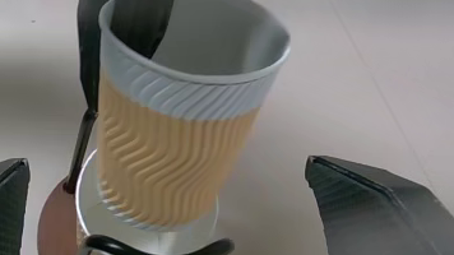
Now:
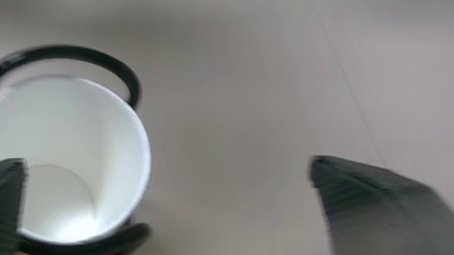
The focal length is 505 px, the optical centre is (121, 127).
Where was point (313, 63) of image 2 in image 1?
[344, 72]
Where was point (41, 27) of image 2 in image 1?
hidden
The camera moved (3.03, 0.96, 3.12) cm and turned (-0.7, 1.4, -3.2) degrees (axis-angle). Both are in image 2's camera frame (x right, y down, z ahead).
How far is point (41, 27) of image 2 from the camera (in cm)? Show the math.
In image 1: hidden, so can't triangulate
Depth by eye ≈ 36.5 cm
